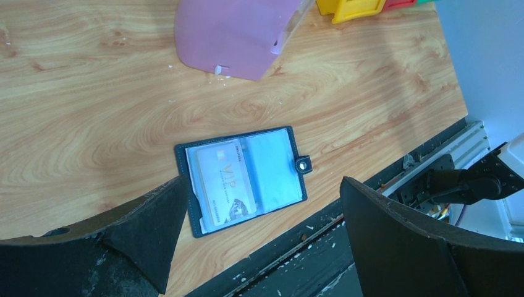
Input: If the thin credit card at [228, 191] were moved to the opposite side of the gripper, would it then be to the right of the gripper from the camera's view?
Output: Yes.
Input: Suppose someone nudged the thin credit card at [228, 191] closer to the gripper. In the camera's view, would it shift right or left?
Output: Right.
